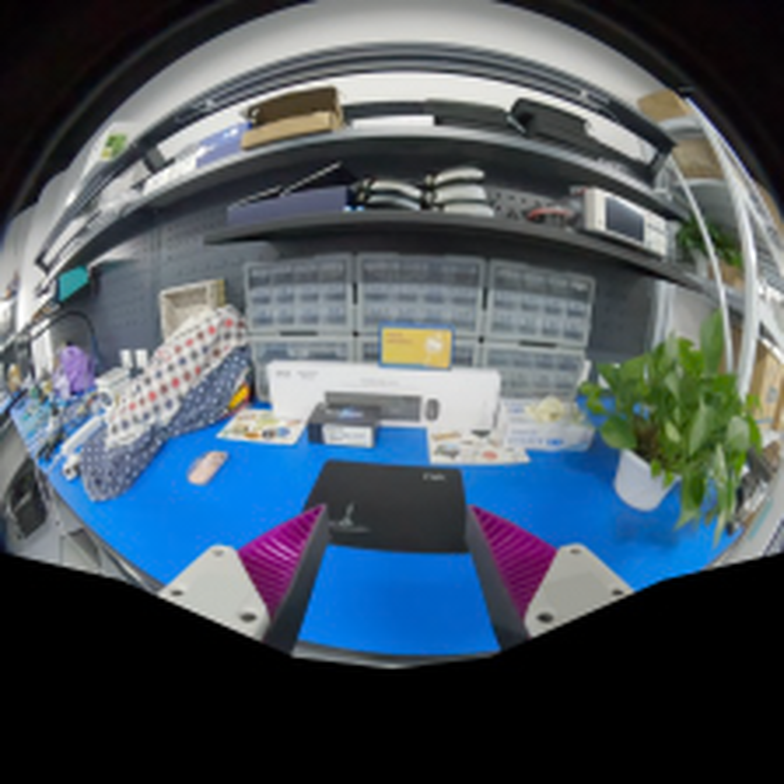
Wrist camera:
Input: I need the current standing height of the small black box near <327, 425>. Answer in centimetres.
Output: Its top is 5.5 cm up.
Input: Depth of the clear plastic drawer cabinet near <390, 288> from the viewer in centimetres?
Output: About 65.6 cm.
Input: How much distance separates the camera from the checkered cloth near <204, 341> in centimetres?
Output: 67.3 cm or so.
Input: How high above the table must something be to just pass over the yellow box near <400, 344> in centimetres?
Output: It reaches 22.7 cm.
